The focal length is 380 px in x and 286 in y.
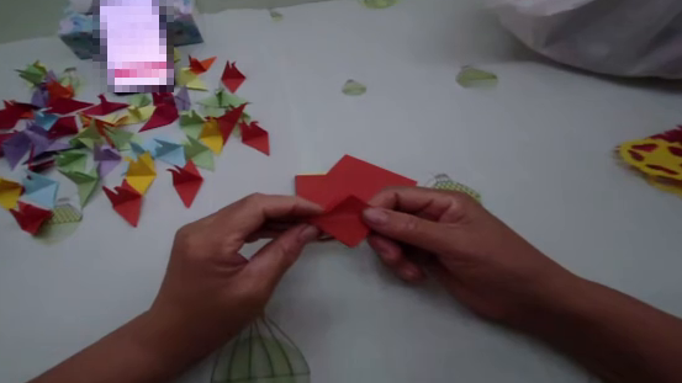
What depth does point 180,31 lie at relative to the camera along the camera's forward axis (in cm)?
43.5

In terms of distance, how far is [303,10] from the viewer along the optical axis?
51.1 cm

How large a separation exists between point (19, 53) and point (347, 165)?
55.2cm

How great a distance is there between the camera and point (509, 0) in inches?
13.59

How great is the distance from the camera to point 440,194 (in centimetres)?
27.3

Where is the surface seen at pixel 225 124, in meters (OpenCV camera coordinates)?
(-0.118, -0.089, 0.372)

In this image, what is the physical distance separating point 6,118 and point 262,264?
399 millimetres

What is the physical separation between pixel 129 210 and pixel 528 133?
1.248 feet

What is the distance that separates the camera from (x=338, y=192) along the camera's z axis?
339mm

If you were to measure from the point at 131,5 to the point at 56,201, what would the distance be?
1.425ft

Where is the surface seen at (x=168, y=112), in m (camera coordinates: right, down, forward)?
(-0.190, -0.112, 0.388)

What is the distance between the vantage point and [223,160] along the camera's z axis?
0.361 metres

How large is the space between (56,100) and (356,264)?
1.352 feet

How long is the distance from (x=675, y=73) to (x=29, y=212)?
619 mm

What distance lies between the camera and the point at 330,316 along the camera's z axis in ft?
0.968

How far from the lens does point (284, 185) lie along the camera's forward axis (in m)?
0.345

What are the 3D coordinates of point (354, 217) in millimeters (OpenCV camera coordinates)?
(7, 21, 263)

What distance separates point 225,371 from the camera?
0.274 meters
